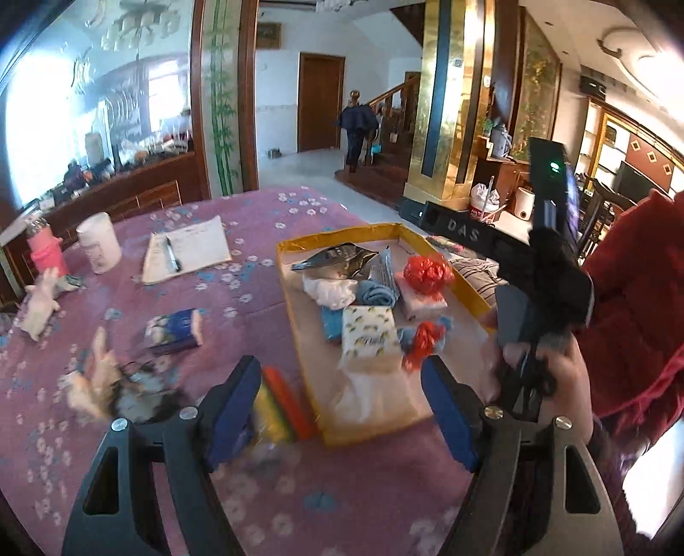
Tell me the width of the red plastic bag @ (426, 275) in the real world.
Around 4.9 cm

